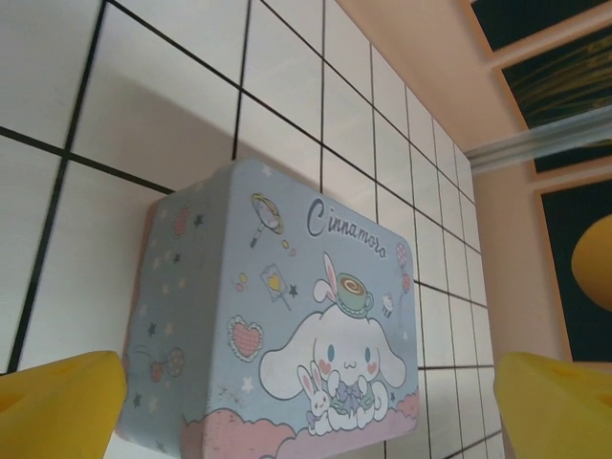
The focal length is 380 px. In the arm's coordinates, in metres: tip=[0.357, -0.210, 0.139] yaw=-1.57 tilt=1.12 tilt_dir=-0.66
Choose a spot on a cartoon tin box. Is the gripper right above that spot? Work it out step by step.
Cartoon tin box: at (271, 339)
Spot straight below the gripper: (85, 365)
Error right in the picture ~ 0.041 m
Error up in the picture ~ 0.011 m
Picture right, in the arm's axes = (cos(yaw), sin(yaw)) = (cos(-1.57), sin(-1.57)) = (0.001, -1.000)
Picture up, in the arm's axes = (-sin(yaw), cos(yaw)) = (1.000, 0.001)
Move = error right * picture right + error up * picture up = 0.041 * (0.001, -1.000) + 0.011 * (1.000, 0.001) = (0.011, -0.041) m
Goal = tip + move = (0.357, -0.210) + (0.011, -0.041) = (0.368, -0.251) m
Length of the move = sqrt(0.011**2 + (-0.041)**2) = 0.042 m
Lined up (within 0.02 m)? 0.042 >= 0.02, so no
